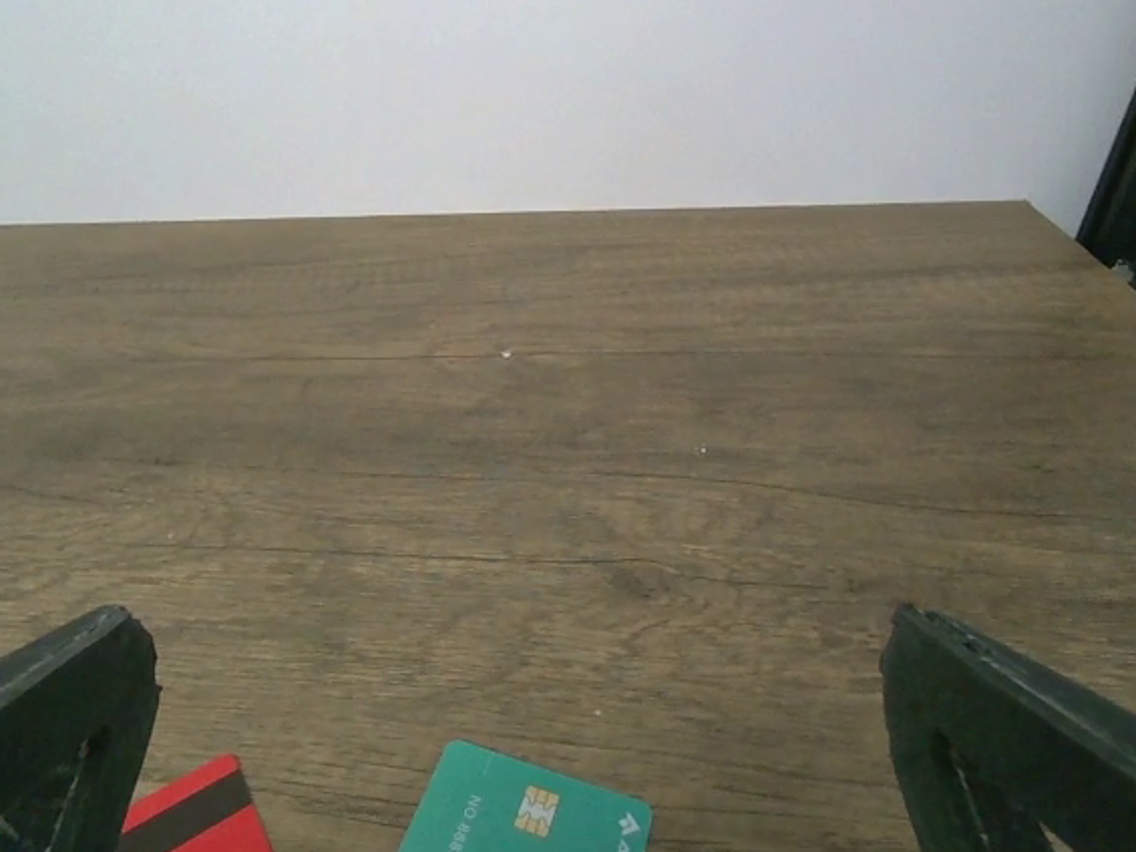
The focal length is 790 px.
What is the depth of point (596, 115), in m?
0.467
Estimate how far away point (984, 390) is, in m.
0.322
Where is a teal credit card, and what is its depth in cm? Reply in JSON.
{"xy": [489, 806], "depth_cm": 19.2}
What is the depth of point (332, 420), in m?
0.329
